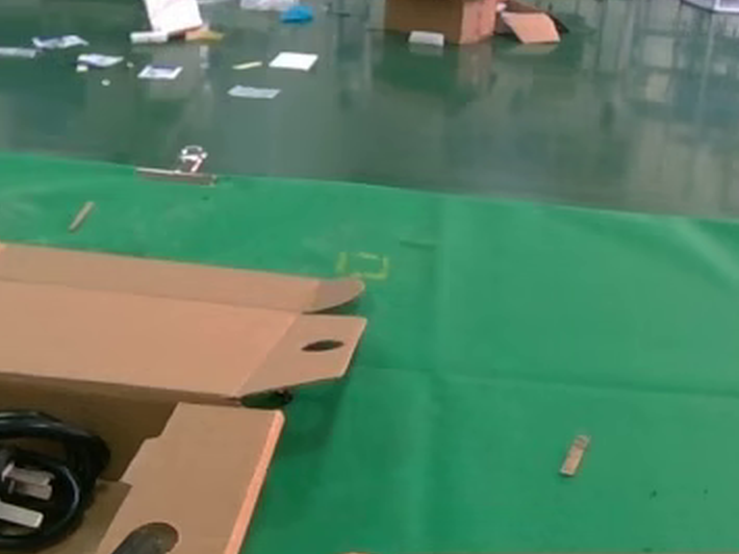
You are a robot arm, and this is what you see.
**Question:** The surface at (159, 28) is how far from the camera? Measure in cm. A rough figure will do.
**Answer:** It's 380 cm away.

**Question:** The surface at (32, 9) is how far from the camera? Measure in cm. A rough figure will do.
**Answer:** It's 414 cm away.

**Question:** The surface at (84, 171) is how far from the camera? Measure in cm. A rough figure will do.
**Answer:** It's 76 cm away.

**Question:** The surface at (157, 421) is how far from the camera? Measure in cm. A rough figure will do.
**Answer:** It's 41 cm away.

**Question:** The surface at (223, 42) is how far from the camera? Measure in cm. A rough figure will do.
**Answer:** It's 387 cm away.

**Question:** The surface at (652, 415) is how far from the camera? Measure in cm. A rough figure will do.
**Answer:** It's 49 cm away.

